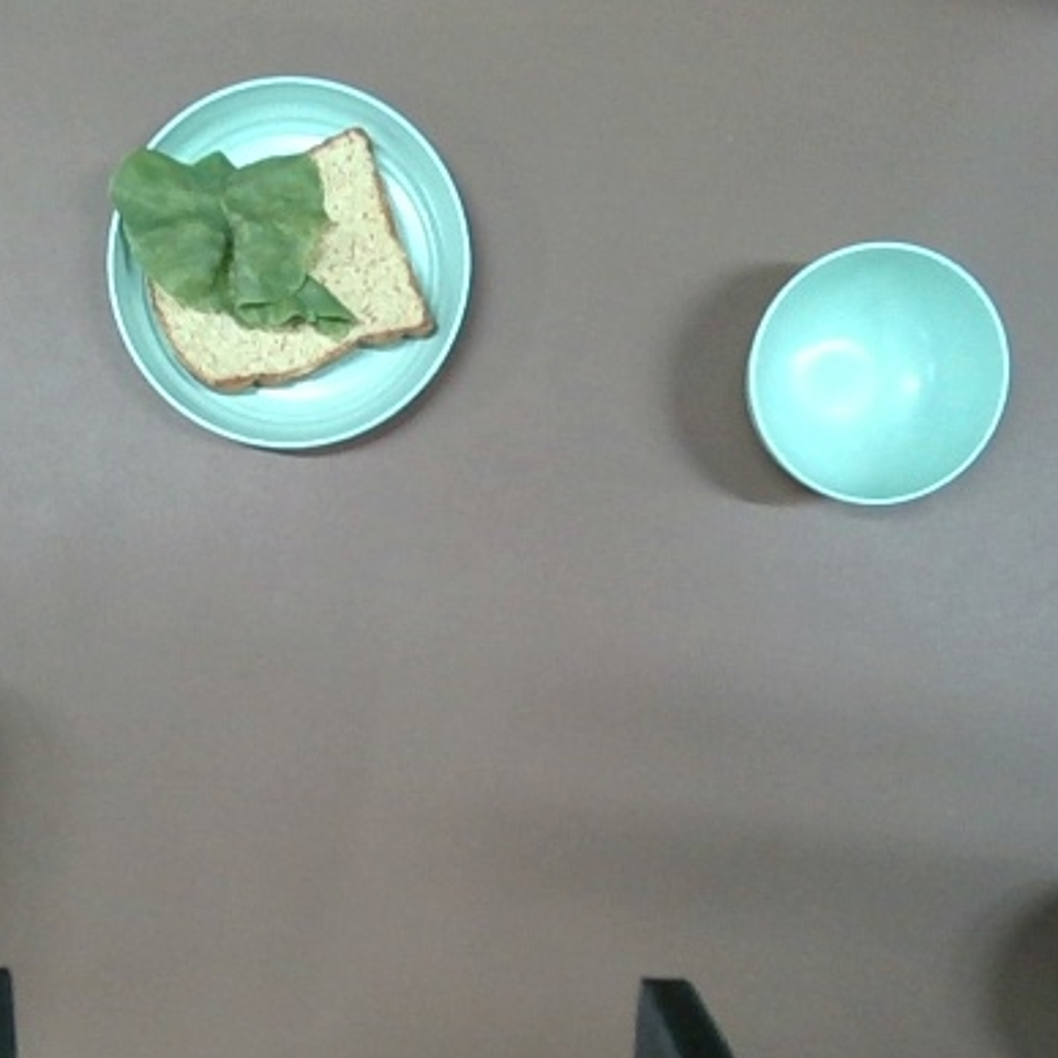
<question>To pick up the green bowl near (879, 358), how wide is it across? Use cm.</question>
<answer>13.2 cm</answer>
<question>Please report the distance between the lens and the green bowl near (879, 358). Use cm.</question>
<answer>59.0 cm</answer>
